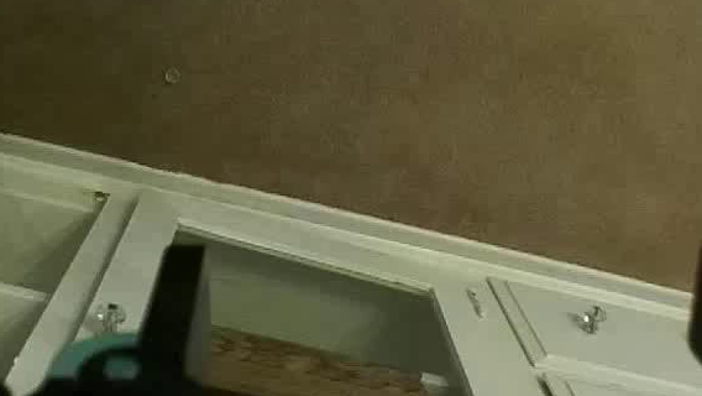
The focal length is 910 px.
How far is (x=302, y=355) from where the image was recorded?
857mm

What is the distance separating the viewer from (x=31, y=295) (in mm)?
982

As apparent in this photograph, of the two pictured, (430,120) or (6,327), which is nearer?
(6,327)

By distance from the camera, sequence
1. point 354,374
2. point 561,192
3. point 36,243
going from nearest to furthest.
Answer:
point 354,374 < point 36,243 < point 561,192

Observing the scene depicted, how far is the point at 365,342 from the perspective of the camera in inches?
51.62

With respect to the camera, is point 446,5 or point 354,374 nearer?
point 354,374

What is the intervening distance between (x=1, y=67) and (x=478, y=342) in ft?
2.613

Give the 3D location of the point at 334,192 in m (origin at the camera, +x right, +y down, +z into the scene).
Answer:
(-0.028, -0.010, 1.435)

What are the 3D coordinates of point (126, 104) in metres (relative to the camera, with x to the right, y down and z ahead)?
(-0.342, -0.143, 1.356)

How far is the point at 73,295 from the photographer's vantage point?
3.267ft

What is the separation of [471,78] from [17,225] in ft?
2.295

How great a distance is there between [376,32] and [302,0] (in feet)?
0.398

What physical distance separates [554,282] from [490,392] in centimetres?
45.0

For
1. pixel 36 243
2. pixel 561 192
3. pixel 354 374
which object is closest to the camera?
pixel 354 374

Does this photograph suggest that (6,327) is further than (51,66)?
No

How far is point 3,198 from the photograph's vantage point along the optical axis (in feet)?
3.968

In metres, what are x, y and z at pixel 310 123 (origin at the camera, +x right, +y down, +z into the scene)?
(-0.063, -0.116, 1.392)

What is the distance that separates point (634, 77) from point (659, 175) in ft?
0.557

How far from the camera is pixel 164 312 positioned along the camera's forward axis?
0.131m

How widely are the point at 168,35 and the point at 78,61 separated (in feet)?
0.467

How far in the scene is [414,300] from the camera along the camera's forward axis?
1.287 m

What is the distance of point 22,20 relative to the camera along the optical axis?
4.266ft

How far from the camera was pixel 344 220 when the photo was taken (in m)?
1.421
